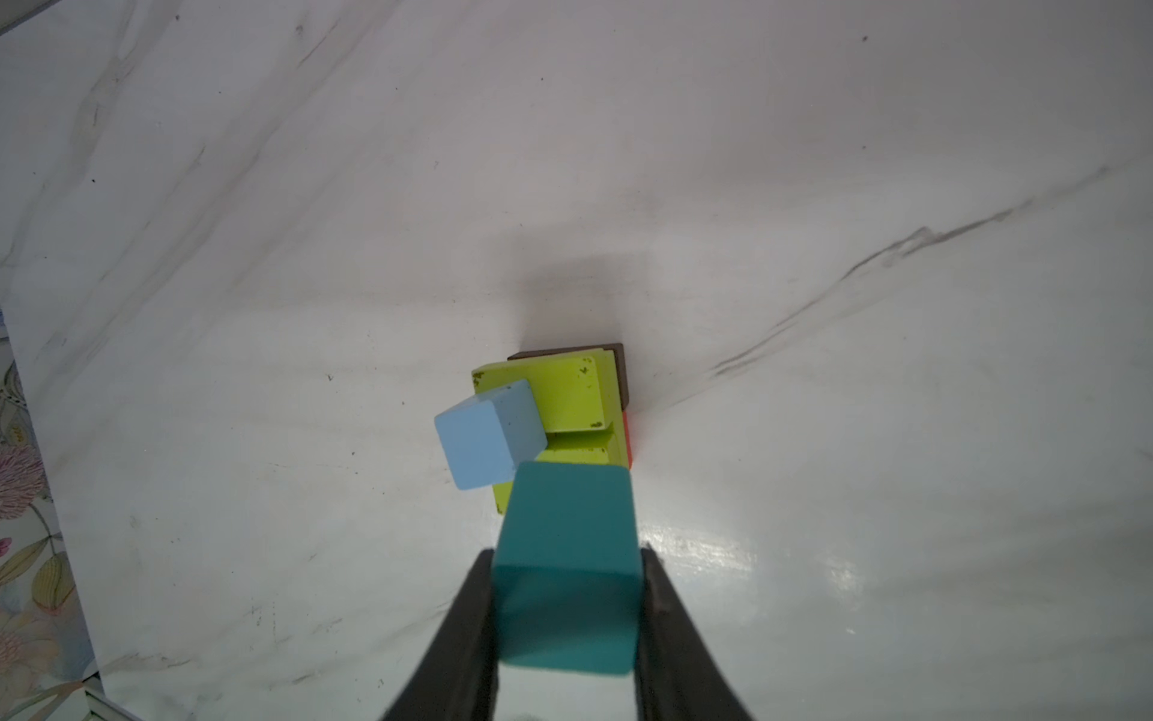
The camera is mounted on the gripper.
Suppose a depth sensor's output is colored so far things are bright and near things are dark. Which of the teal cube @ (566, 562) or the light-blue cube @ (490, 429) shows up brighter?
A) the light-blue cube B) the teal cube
A
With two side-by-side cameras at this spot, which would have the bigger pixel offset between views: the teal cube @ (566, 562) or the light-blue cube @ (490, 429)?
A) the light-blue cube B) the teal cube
B
